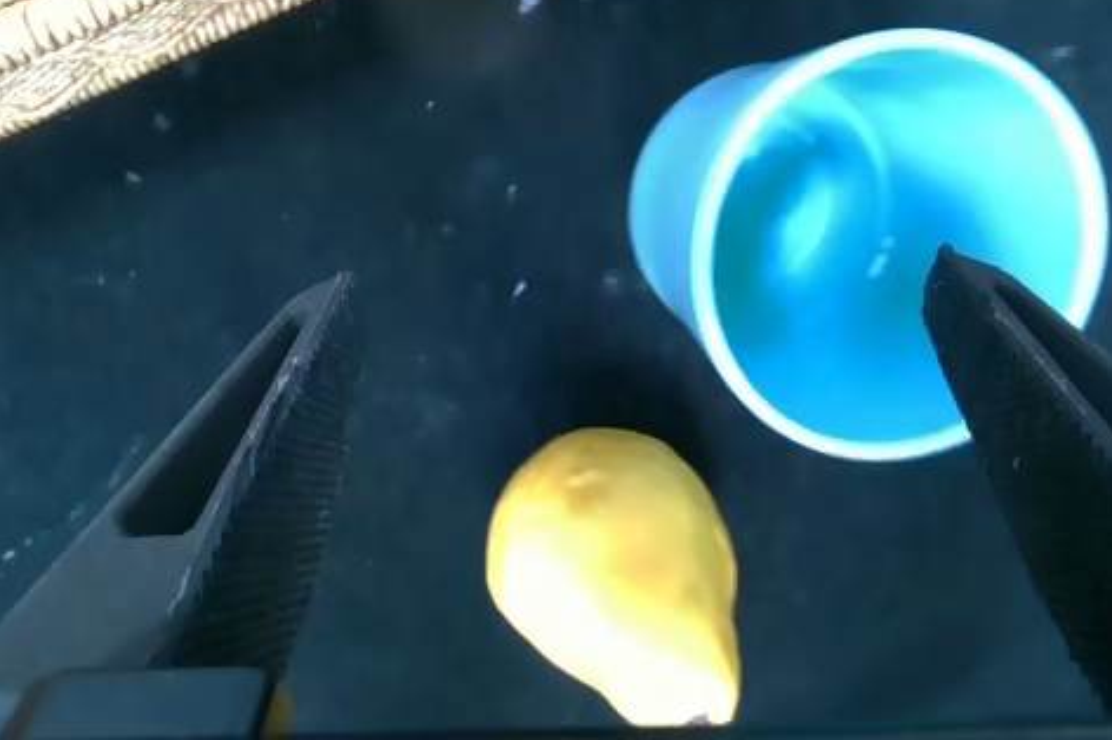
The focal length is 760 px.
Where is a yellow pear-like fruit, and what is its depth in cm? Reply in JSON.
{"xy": [611, 555], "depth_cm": 19.1}
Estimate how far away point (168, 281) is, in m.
0.211
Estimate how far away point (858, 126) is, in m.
0.199
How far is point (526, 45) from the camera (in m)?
0.209
